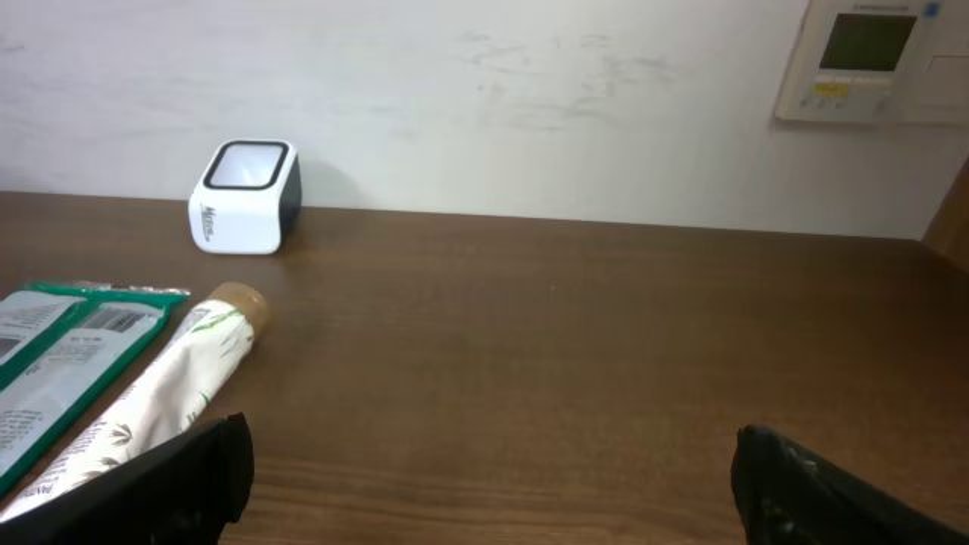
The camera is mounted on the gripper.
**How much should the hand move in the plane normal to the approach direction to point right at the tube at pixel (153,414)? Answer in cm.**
Left by 18.3cm / down by 11.4cm

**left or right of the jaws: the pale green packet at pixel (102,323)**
Left

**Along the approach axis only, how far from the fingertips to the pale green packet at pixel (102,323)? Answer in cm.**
24.7cm

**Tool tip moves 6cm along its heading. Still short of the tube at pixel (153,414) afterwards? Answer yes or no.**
Yes

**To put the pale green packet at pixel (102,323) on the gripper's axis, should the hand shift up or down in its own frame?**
Down

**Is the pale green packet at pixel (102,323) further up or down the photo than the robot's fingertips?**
Up

